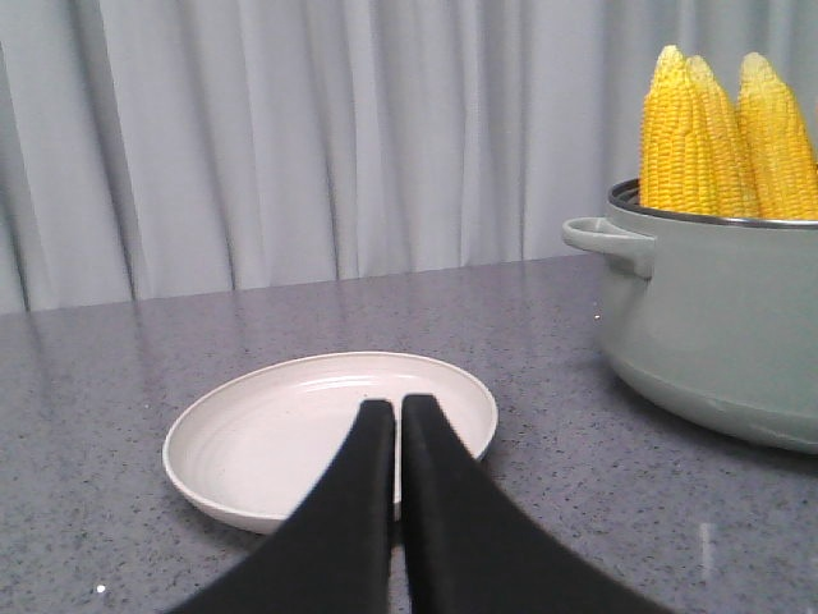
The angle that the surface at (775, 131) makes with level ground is 65 deg.
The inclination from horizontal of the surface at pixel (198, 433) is 33 deg.
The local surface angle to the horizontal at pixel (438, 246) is 88 deg.
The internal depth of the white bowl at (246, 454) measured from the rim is 20 mm.
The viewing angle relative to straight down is 72 deg.
